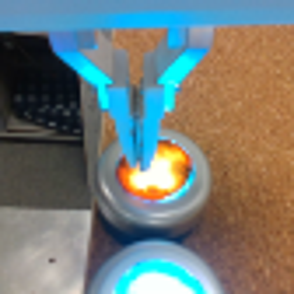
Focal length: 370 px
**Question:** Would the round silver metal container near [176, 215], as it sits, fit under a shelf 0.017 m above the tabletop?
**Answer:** Nope

